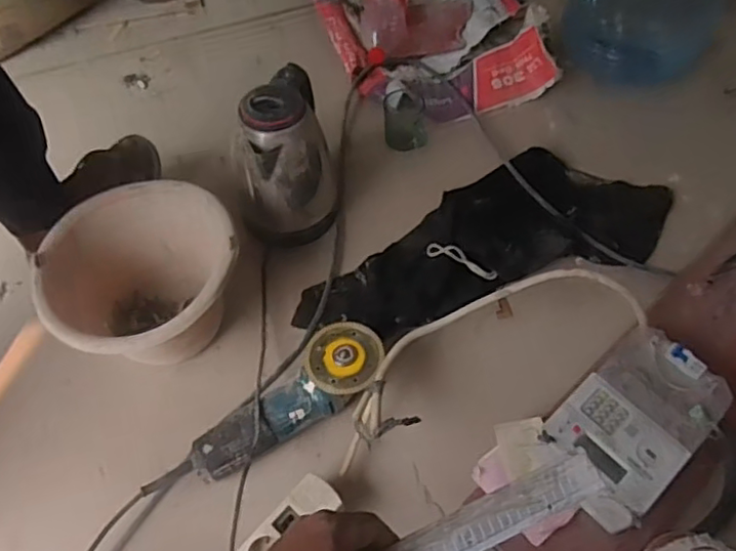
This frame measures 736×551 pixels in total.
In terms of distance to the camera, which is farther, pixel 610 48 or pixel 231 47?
pixel 231 47

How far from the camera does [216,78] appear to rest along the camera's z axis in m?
1.227

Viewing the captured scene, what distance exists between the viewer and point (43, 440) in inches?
32.75

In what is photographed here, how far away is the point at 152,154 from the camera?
0.995 meters

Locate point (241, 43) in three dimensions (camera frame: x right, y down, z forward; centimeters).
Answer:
(-25.3, -46.5, 127.7)

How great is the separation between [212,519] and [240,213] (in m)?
0.498

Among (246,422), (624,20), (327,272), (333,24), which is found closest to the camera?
(246,422)

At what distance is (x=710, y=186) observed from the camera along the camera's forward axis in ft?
3.355

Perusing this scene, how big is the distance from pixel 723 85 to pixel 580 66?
0.258 meters

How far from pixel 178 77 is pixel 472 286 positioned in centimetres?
71.9

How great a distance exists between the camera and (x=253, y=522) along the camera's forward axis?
0.760 m

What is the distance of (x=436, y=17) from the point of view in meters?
1.242

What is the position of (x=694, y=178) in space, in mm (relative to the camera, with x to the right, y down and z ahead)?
(533, -158, 1041)

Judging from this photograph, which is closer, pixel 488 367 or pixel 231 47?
pixel 488 367

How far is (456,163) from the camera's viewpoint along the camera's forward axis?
1.067m

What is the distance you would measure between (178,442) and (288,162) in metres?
0.408

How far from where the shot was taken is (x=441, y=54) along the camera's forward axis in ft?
4.043

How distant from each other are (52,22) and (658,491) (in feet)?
4.274

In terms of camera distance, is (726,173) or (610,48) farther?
(610,48)

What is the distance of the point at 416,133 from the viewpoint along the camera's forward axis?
106.9cm

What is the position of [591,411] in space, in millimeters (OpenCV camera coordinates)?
(251, 152, 714)

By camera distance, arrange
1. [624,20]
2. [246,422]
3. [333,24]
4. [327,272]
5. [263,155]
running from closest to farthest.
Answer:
[246,422] < [263,155] < [327,272] < [624,20] < [333,24]

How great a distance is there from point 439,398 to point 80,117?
0.818 m
